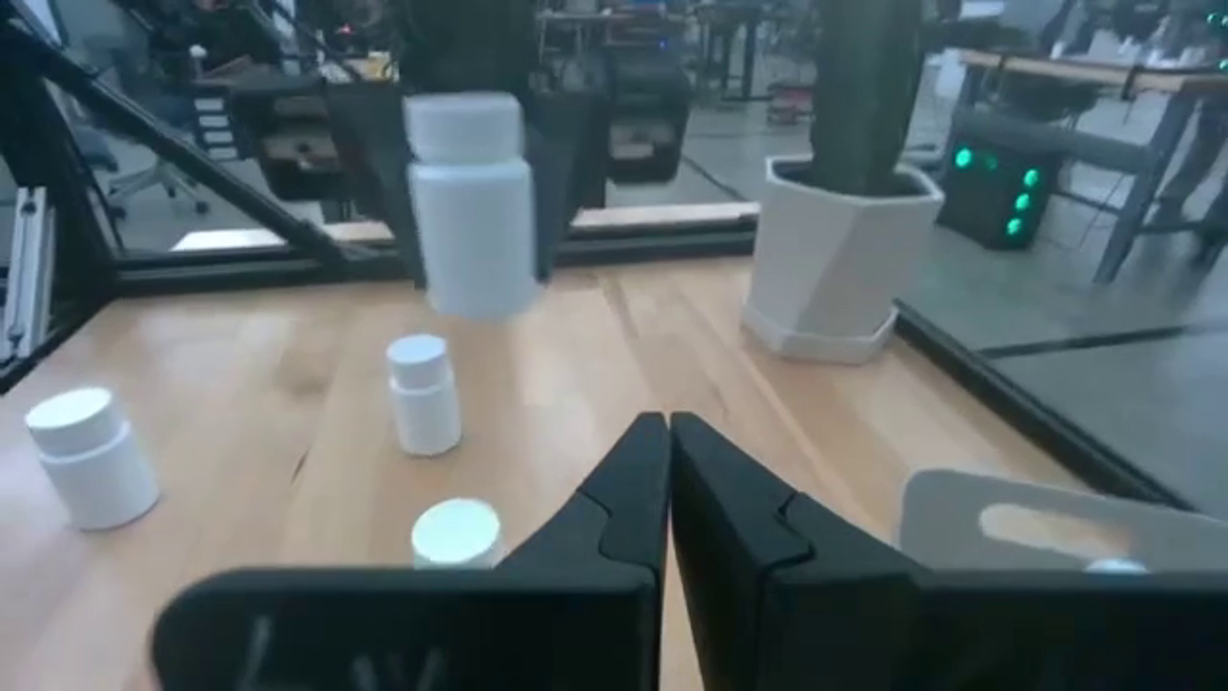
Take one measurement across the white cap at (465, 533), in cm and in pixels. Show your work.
Physical size ≈ 3.6 cm
Endpoints: (411, 533), (499, 533)
Apparent size = 499 - 411 = 88 px
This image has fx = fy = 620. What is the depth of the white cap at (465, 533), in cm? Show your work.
Depth = focal length * physical size / apparent size = 620 * 3.6 / 88 = 25.4 cm
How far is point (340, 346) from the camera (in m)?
0.52
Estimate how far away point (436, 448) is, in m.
0.40
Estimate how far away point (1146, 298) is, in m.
2.74
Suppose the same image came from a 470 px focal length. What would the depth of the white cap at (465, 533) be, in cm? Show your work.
Depth = focal length * physical size / apparent size = 470 * 3.6 / 88 = 19.2 cm
